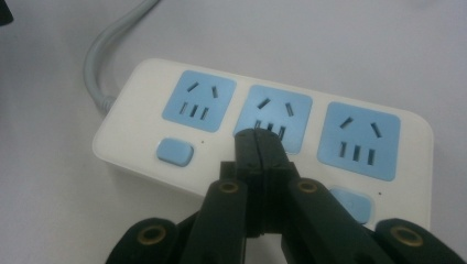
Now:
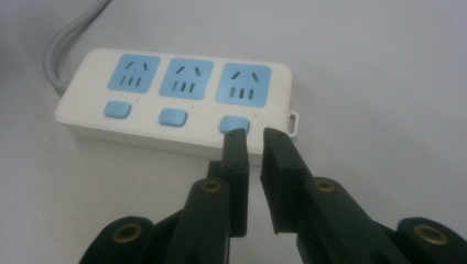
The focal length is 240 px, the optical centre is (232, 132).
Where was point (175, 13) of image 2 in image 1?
[246, 17]
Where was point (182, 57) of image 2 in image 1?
[266, 85]
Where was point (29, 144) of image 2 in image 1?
[57, 169]
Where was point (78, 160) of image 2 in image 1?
[114, 201]
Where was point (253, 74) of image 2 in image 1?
[374, 124]
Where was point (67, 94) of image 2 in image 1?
[110, 117]
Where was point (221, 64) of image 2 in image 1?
[324, 102]
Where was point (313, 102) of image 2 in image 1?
[441, 166]
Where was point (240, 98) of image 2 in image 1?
[355, 161]
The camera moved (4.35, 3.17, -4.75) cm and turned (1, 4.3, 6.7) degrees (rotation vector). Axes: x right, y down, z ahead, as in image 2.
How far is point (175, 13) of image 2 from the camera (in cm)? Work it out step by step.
Match in image 1: (246, 17)
Lens distortion: small
With the camera's turn undone = (246, 17) rotated by (-1, -4.3, -6.7) degrees = (215, 22)
Disparity in x = 215 - 175 = 40 px
Pixels from centre = 215 - 232 = -17 px
Depth = (focal length * move right - pixels from centre * move ahead) / disparity = (240 * 4.35 - (-17) * (-4.75)) / 40 = (1044 - 80.75) / 40 = 963.25 / 40 = 24.1 cm
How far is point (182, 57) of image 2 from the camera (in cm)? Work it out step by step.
Match in image 1: (266, 85)
Lens distortion: small
With the camera's turn undone = (266, 85) rotated by (-1, -4.3, -6.7) degrees = (242, 87)
Disparity in x = 242 - 182 = 60 px
Pixels from centre = 242 - 232 = 10 px
Depth = (focal length * move right - pixels from centre * move ahead) / disparity = (240 * 4.35 - 10 * (-4.75)) / 60 = (1044 - (-47.5)) / 60 = 1091.5 / 60 = 18.2 cm
